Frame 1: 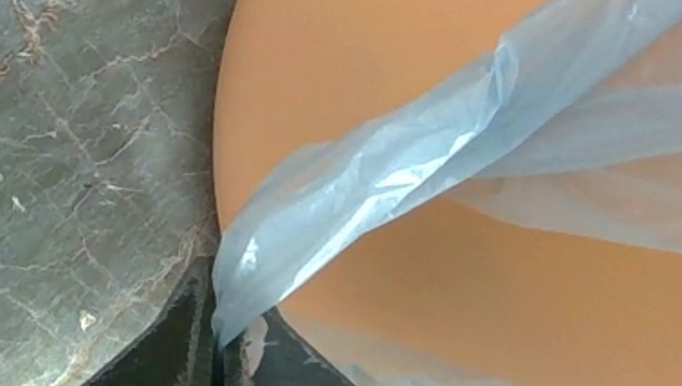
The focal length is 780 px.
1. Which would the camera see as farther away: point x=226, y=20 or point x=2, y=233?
Point x=226, y=20
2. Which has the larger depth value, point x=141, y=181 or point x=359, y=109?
Point x=141, y=181
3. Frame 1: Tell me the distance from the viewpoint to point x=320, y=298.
6.3 inches
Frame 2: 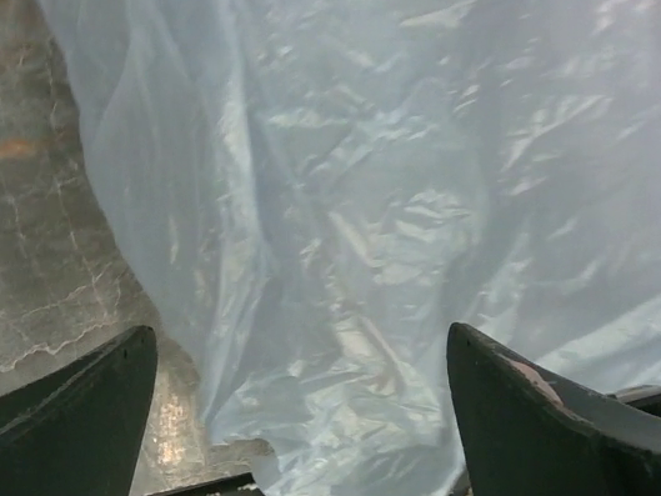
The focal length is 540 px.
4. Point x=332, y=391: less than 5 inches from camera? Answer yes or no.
No
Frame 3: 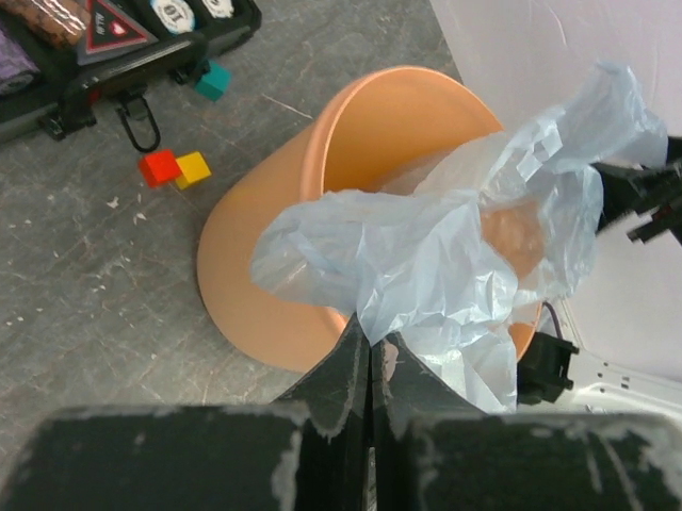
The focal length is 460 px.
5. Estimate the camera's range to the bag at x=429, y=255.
5.8 inches
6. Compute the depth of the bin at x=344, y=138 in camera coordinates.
14.4 inches
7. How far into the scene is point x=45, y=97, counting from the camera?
14.2 inches
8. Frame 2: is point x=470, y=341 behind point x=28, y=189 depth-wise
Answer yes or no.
No
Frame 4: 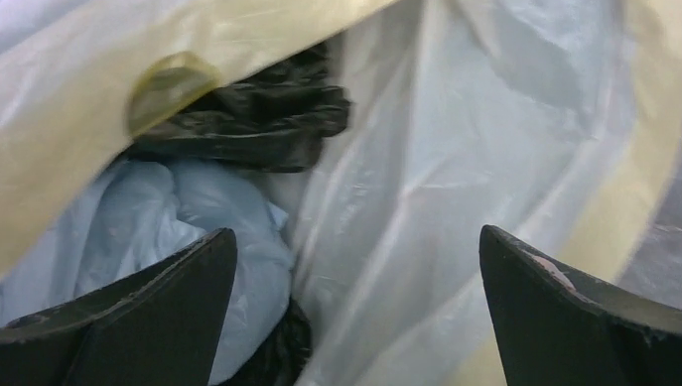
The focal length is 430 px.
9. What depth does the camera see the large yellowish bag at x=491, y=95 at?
8.1 inches
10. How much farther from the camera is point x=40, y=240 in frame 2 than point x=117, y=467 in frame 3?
7.4 inches
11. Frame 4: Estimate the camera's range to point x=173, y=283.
4.0 inches
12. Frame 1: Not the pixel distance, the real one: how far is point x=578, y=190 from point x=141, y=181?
3.9 inches
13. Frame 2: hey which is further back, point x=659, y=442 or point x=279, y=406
Point x=279, y=406
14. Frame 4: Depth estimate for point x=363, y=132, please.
8.2 inches
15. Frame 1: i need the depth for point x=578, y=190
5.7 inches
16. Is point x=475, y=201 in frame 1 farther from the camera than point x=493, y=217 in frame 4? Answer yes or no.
No
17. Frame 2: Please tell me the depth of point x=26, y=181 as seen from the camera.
8.5 inches
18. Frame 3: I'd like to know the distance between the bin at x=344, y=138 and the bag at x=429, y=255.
9.3 inches
